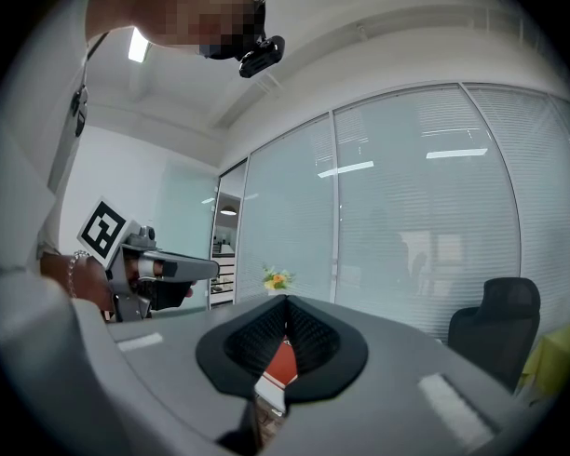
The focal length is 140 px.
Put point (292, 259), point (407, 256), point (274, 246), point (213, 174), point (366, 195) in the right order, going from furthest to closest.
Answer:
point (213, 174)
point (274, 246)
point (292, 259)
point (366, 195)
point (407, 256)

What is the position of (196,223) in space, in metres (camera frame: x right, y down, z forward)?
(-1.431, -0.065, 2.072)

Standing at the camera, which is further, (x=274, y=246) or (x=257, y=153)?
(x=257, y=153)

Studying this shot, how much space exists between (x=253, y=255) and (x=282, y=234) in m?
0.417

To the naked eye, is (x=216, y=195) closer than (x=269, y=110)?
No

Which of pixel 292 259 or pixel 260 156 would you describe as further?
pixel 260 156

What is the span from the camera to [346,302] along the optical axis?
0.727m

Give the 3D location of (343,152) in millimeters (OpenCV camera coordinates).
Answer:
(415, -541, 887)

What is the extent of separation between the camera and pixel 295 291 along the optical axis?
0.969m

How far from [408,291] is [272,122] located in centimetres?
206.6

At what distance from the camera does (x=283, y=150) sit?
131.5 cm

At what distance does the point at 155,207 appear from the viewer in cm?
157.9

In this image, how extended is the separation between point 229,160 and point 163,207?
1.261m

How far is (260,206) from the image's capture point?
4.607 feet

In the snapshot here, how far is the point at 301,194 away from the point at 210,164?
208.4 cm

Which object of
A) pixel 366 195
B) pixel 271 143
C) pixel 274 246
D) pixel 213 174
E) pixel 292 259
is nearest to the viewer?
pixel 366 195

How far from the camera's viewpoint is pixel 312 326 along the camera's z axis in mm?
77

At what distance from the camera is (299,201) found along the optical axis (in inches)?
42.84

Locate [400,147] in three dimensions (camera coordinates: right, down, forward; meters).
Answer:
(0.688, -0.481, 0.628)

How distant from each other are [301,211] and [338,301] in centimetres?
66.9

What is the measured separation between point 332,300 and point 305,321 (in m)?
0.832

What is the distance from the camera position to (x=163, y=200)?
167.3 centimetres

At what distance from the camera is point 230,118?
2228mm
